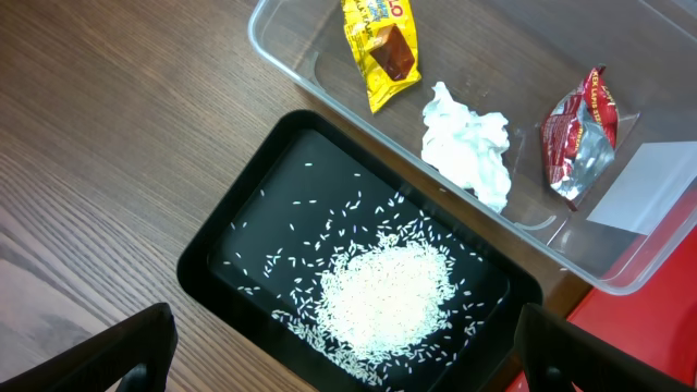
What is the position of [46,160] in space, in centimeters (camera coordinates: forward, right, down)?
(33.7, -29.2, -3.5)

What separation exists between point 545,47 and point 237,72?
287 millimetres

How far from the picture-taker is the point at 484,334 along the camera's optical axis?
0.332 meters

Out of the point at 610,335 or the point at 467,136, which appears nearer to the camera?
the point at 467,136

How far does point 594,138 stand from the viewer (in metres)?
0.277

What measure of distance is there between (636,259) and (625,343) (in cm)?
14.4

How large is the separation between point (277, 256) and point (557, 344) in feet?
0.925

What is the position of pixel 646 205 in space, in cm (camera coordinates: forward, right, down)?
(26.5, 22.5, 0.6)

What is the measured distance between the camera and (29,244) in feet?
1.114

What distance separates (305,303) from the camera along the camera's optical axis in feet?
1.101

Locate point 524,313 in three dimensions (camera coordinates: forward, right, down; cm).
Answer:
(9.3, 4.6, 3.1)

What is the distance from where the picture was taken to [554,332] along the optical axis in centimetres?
7.8

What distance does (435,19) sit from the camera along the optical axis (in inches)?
12.81

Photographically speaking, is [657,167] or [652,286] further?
[652,286]

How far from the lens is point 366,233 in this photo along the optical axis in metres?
0.331

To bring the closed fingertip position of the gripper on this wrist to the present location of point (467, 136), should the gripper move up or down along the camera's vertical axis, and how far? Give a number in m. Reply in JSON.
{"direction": "up", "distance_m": 0.084}

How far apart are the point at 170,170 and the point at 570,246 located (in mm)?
379

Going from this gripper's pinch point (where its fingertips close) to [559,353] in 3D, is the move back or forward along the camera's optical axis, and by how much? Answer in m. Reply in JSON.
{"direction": "back", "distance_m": 0.018}

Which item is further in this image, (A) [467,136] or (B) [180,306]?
(B) [180,306]

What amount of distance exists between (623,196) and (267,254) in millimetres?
314

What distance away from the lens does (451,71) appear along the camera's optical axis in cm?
32.7

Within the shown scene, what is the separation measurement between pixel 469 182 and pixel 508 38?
14.7cm

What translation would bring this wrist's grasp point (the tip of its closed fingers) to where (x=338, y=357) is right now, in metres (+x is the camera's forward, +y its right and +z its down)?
(0.242, -0.010, 0.120)

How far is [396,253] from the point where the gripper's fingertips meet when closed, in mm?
241

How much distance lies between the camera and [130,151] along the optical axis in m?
0.335
